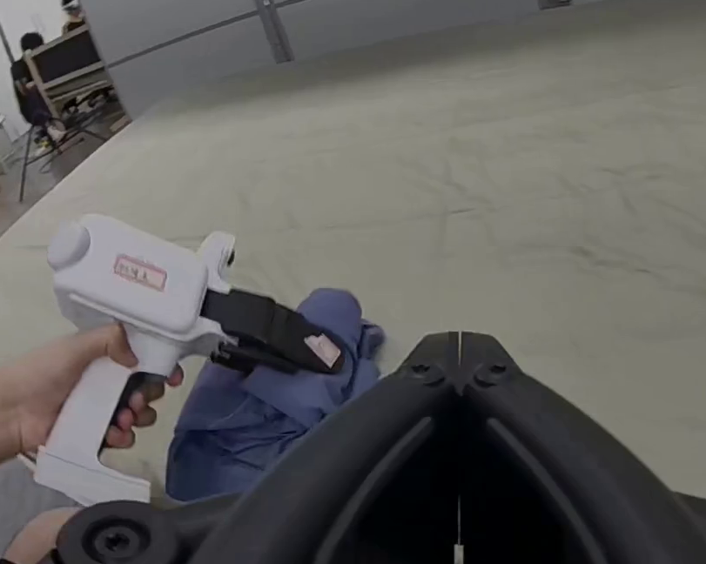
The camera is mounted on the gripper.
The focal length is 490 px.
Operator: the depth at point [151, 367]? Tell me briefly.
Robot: Point [151, 367] has a depth from the camera of 348 millimetres.
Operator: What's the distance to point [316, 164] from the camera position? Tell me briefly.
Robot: From where the picture was taken, point [316, 164] is about 773 millimetres away.
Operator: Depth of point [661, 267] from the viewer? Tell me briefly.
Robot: The camera sees point [661, 267] at a depth of 397 millimetres.
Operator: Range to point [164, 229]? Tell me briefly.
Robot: From the lens, point [164, 229] is about 787 millimetres away.
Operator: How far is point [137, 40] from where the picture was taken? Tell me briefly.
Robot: The camera is separated from point [137, 40] by 1885 millimetres.
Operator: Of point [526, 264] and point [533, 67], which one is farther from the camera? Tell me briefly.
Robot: Of point [533, 67] and point [526, 264], the more distant from the viewpoint is point [533, 67].
